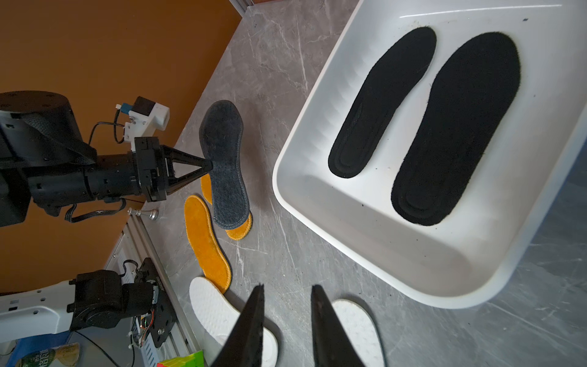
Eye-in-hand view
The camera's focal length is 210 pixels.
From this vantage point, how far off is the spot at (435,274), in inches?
7.9 in
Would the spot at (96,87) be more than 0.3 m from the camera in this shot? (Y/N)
Y
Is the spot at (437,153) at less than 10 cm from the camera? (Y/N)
N
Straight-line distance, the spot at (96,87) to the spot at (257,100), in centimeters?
41.5 cm
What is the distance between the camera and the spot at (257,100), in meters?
0.487 m
